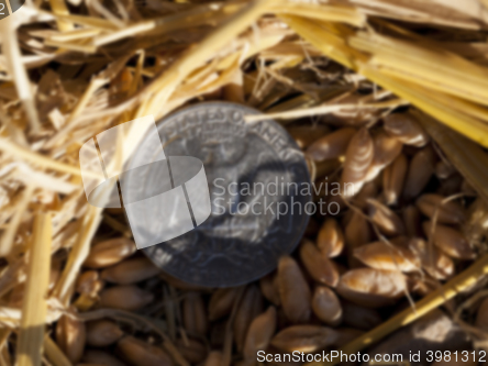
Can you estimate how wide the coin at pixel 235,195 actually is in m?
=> Approximately 0.024 m
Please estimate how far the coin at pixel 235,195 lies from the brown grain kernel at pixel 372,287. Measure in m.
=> Approximately 0.021 m
